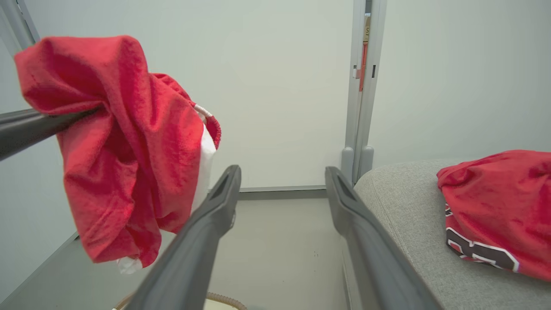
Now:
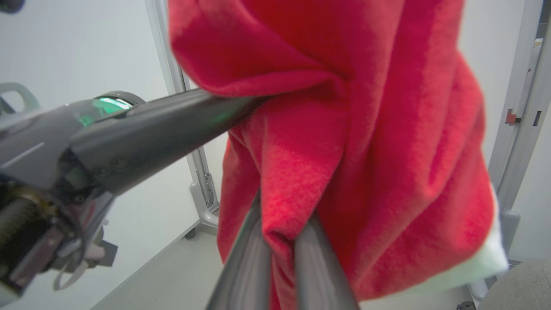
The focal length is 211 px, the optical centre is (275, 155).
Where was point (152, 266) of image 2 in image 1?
[49, 277]
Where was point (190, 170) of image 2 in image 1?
hidden
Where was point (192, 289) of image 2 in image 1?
[102, 284]
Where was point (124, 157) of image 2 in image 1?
out of view
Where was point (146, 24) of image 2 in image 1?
out of view
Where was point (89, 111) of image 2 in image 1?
out of view
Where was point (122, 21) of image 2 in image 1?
out of view
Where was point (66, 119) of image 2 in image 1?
out of view
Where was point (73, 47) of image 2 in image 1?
out of view
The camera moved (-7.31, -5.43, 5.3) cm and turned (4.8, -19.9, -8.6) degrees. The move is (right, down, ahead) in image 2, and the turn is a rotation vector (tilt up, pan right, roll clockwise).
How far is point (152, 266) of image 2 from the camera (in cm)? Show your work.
Same point in image 1: (49, 277)
Lens distortion: too large to triangulate
Estimated depth ≈ 76.5 cm
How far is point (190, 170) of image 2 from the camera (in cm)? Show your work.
Same point in image 1: hidden, so can't triangulate
Estimated depth ≈ 81.7 cm
